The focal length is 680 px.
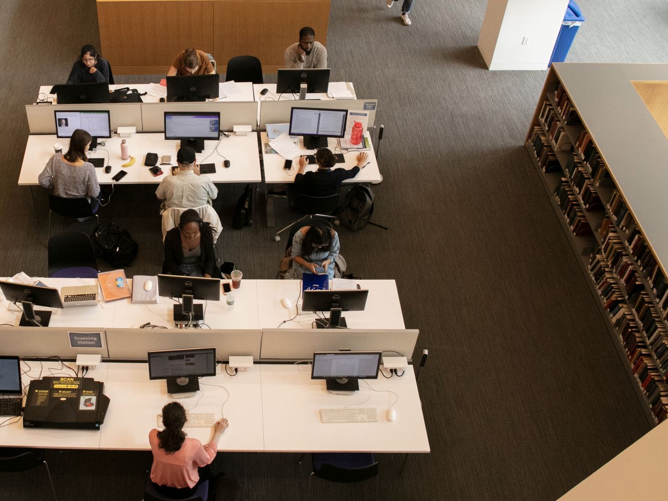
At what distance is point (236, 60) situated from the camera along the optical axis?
681cm

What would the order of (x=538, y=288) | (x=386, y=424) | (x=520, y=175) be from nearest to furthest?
1. (x=386, y=424)
2. (x=538, y=288)
3. (x=520, y=175)

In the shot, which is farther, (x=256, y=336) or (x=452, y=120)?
(x=452, y=120)

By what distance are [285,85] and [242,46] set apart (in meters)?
1.70

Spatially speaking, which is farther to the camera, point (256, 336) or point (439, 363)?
point (439, 363)

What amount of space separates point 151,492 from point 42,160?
3252 millimetres

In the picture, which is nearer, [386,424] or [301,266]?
[386,424]

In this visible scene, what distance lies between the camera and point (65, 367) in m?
4.26

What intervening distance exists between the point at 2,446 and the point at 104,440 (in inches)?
22.5

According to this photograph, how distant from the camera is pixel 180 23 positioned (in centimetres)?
754

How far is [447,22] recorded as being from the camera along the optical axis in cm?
904

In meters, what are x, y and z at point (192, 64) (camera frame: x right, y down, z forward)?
(-1.34, -1.75, 6.42)

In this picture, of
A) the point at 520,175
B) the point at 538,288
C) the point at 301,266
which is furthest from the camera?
the point at 520,175

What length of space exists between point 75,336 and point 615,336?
4.06 metres

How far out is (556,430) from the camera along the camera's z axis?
491cm

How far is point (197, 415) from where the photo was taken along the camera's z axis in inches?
160

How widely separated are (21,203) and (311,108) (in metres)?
2.75

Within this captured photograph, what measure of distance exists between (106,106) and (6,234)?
4.59ft

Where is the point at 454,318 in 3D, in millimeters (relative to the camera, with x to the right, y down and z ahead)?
(971, 551, 5555)

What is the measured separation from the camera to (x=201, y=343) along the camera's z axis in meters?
4.21

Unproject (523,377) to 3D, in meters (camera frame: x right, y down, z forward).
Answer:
(1.43, 0.96, 5.21)

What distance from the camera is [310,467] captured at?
4532 mm

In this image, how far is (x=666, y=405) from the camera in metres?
4.77
